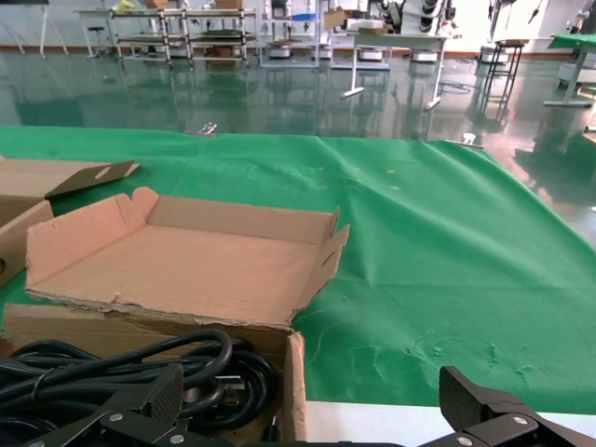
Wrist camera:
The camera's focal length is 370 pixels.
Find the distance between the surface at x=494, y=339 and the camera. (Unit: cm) 30 cm.
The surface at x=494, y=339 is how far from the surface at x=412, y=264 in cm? 11 cm.
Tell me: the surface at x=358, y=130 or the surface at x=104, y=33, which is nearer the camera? The surface at x=358, y=130.
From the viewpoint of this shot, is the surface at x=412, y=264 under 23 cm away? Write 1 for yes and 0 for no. 0
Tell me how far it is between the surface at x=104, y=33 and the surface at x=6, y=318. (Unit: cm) 615 cm.
